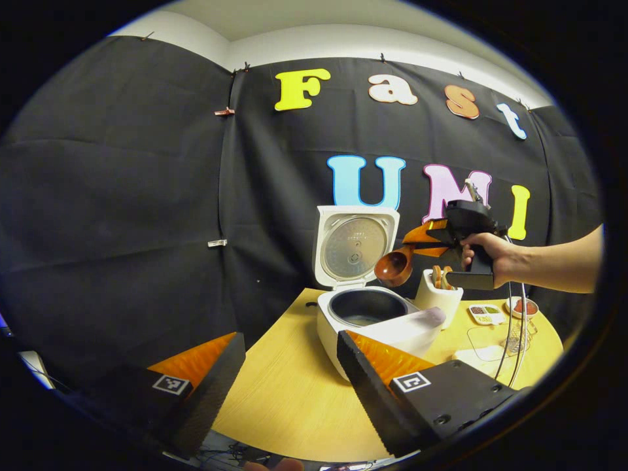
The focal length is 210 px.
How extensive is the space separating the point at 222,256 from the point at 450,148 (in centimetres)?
123.0

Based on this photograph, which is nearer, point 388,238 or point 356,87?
point 388,238

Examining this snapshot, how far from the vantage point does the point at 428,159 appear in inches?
30.38

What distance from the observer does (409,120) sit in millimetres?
746

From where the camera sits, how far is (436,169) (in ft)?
2.53

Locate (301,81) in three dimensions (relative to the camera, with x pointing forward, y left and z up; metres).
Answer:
(0.788, 0.026, 0.887)

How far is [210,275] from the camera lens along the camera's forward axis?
853 mm

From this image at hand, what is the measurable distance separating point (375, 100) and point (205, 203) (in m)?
0.95

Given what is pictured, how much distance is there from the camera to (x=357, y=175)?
0.85 meters

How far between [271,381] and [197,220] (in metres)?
0.72

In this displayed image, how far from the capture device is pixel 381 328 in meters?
0.35

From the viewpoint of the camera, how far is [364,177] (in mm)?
849

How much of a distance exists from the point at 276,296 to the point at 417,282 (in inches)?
27.65

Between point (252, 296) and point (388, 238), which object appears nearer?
point (388, 238)

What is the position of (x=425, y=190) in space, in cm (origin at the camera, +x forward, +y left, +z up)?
(80.2, -49.1, 22.2)

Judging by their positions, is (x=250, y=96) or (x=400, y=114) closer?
(x=400, y=114)

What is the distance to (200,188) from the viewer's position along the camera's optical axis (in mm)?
767
